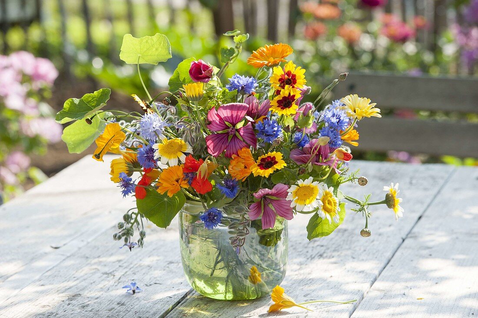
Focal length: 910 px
**Question:** Grasp planning: width of the green glass jar, in m? Round it.
**Answer:** Approximately 0.11 meters

**Question:** Grasp planning: width of the bouquet of flowers at pixel column 228, row 157, in m? Round it.
**Answer:** Approximately 0.34 meters

**Question:** From end to end, how long is the flower stem at pixel column 328, row 302, in m? Round it.
**Answer:** Approximately 0.06 meters

**Question:** What is the maximum extent of the green leaf at pixel column 83, row 106, in m? Round it.
**Answer:** Approximately 0.06 meters

